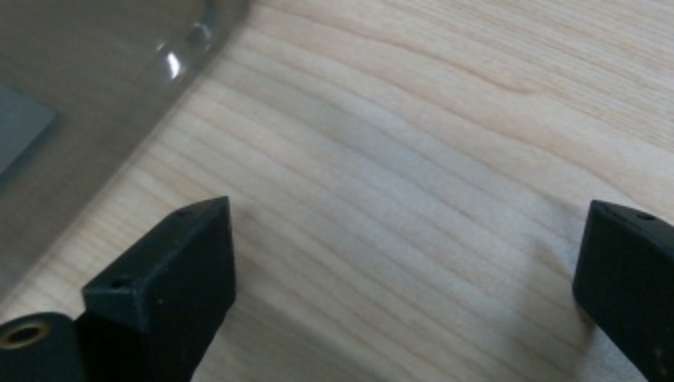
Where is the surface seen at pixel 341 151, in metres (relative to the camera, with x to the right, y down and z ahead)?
(0.001, -0.011, 0.117)

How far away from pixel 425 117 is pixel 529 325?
0.060 meters

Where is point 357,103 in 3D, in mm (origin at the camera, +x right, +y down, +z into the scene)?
(6, -25, 123)

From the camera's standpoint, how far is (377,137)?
118mm

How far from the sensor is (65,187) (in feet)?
0.382

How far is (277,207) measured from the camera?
4.37 inches

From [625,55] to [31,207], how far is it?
0.559 ft

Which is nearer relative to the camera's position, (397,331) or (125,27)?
(397,331)

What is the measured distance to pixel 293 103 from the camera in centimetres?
12.4

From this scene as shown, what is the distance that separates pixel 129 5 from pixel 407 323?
0.427ft

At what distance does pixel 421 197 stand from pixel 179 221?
5.8 cm

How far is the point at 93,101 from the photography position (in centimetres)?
12.8

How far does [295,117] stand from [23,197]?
0.073 meters

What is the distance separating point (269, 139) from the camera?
4.71 inches

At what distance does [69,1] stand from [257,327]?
12.4 centimetres

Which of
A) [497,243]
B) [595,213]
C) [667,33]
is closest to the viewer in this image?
[595,213]

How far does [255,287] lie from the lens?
0.103 meters

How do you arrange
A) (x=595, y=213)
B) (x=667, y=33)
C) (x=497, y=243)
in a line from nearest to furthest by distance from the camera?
(x=595, y=213)
(x=497, y=243)
(x=667, y=33)

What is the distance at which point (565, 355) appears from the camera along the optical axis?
92 millimetres

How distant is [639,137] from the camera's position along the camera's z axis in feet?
0.373

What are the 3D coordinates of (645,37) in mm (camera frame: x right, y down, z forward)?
(94, -47, 128)

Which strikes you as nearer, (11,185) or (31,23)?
(11,185)
